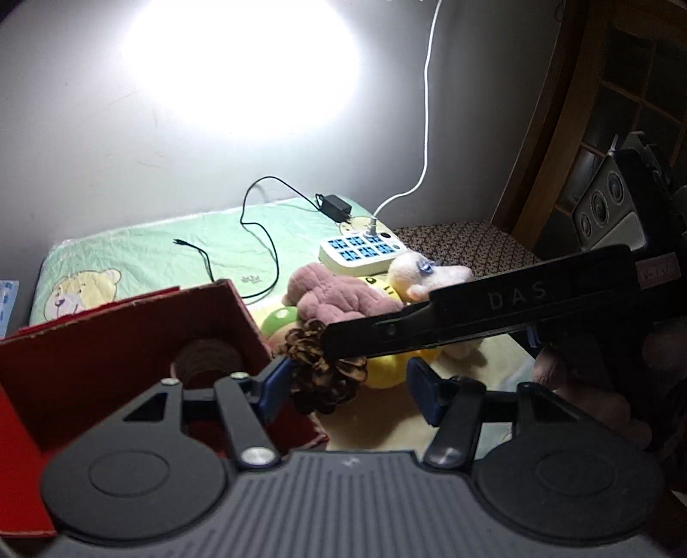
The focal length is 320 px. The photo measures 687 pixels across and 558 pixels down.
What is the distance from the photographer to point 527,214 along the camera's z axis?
1.43 m

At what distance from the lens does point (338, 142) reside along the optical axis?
0.75 meters

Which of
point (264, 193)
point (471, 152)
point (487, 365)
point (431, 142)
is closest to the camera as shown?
point (487, 365)

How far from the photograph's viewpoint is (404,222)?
109.3cm

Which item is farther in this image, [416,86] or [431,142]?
[431,142]

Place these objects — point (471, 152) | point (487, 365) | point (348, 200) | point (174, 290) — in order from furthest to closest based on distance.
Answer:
1. point (471, 152)
2. point (348, 200)
3. point (487, 365)
4. point (174, 290)

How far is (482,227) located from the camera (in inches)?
51.16

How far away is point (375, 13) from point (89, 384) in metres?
0.88

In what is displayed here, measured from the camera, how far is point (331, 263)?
565 mm

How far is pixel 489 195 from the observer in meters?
1.33

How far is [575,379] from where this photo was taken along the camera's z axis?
0.407 ft

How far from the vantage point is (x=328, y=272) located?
40.3 cm

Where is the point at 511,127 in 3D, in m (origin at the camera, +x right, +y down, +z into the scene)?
(0.663, -0.671, 1.117)

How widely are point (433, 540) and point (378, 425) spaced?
1.131 feet

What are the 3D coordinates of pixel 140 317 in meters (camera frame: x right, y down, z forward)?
(-0.206, 0.031, 0.257)

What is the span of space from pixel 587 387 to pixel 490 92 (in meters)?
1.16

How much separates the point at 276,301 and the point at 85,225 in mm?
462

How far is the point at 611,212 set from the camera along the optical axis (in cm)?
12.3

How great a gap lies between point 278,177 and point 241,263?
11.12 inches

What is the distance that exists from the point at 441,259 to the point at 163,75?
898 mm

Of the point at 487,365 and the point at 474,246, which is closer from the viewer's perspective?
the point at 487,365

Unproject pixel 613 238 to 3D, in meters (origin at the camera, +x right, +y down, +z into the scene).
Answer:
(0.136, -0.025, 0.126)

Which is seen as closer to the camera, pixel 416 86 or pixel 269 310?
pixel 269 310
